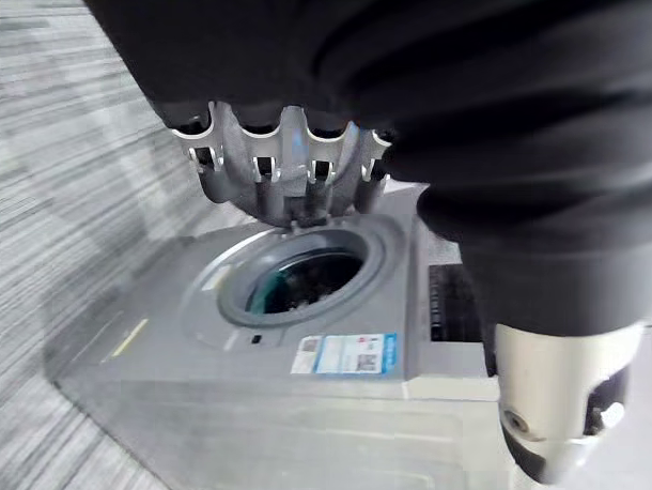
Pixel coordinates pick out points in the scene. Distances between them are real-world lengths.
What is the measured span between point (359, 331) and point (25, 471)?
25.09 inches

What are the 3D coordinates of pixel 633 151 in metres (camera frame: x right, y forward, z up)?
(0.102, 0.106, 0.031)

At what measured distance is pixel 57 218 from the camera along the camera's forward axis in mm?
664

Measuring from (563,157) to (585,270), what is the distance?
58mm

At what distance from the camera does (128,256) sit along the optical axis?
30.99 inches

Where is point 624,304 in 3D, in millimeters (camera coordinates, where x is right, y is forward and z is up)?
(138, 145, -27)

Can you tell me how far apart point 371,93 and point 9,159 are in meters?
0.787

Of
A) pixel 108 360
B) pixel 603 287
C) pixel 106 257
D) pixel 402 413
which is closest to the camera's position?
pixel 603 287

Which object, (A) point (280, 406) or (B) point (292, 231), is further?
(B) point (292, 231)

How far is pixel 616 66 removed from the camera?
0.096m

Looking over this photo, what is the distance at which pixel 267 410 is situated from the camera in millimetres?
441

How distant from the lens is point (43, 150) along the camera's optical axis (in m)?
0.658

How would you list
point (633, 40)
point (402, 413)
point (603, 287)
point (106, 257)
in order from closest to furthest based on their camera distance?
point (633, 40)
point (603, 287)
point (402, 413)
point (106, 257)

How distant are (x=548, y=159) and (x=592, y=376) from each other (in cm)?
14.9

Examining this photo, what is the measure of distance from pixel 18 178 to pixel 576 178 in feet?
2.723

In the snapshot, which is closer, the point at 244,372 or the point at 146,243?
the point at 244,372

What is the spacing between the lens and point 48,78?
2.238 ft

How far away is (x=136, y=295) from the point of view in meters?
0.736

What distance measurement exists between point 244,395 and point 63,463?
455 millimetres

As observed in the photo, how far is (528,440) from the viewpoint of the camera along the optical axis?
0.245 m

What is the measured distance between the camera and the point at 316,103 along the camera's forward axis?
110 mm

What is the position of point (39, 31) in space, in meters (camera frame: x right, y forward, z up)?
(-0.577, 0.676, 0.429)

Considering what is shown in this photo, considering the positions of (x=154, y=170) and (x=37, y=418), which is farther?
(x=154, y=170)
